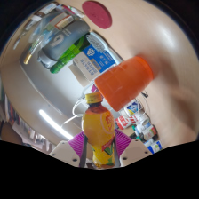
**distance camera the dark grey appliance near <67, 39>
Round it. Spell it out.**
seven inches

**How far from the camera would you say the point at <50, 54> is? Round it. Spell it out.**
seven inches

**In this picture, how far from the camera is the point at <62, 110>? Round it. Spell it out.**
twenty-five inches

